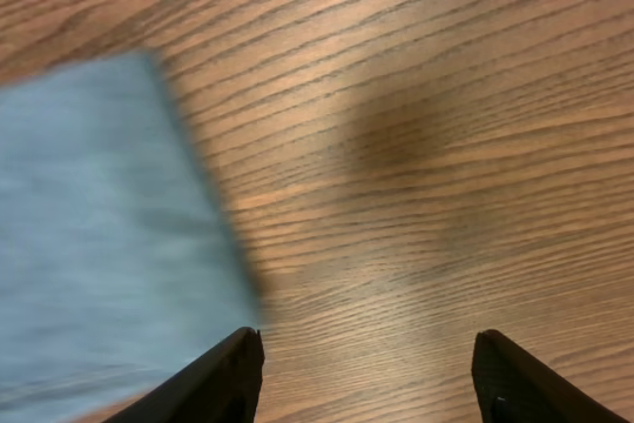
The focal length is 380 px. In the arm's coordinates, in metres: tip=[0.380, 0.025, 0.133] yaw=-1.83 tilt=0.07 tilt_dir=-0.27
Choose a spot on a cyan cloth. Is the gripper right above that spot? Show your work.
Cyan cloth: pixel (123, 288)
Going straight down, the gripper lands at: (367, 186)
Error right in the image ≈ -0.164 m
Error up in the image ≈ -0.075 m
Image right, in the arm's axes = (cos(yaw), sin(yaw)) = (cos(-1.83), sin(-1.83)) = (-0.256, -0.967)
Image up, in the arm's axes = (-sin(yaw), cos(yaw)) = (0.967, -0.256)
Move = error right * image right + error up * image up = -0.164 * (-0.256, -0.967) + (-0.075) * (0.967, -0.256) = (-0.031, 0.178) m
Goal = tip + move = (0.380, 0.025) + (-0.031, 0.178) = (0.349, 0.203) m
Distance to move = sqrt((-0.031)^2 + 0.178^2) = 0.181 m
Lined up (within 0.02 m)? 0.181 >= 0.02, so no
